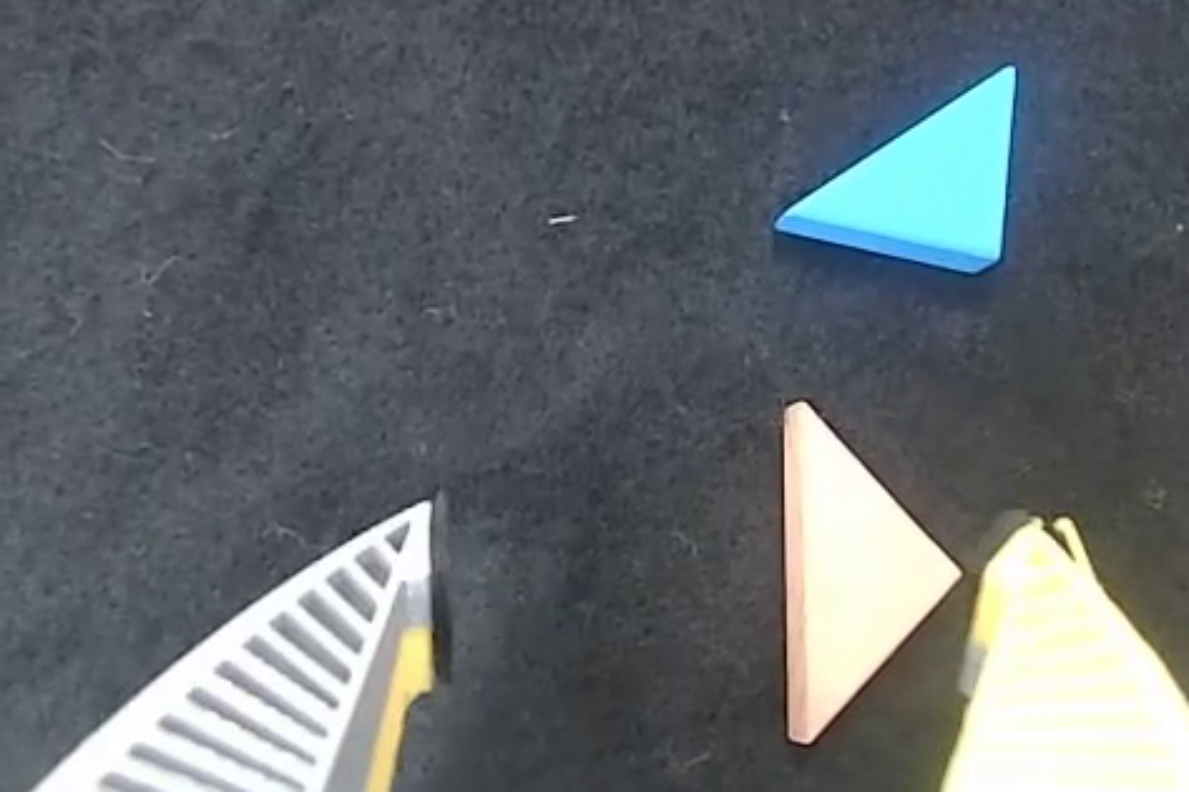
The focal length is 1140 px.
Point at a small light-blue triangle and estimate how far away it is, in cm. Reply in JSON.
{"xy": [923, 179], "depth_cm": 17.6}
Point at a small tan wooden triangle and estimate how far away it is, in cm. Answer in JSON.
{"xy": [848, 569], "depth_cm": 16.4}
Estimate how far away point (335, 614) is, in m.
0.112
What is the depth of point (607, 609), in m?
0.166
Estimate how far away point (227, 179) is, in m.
0.170
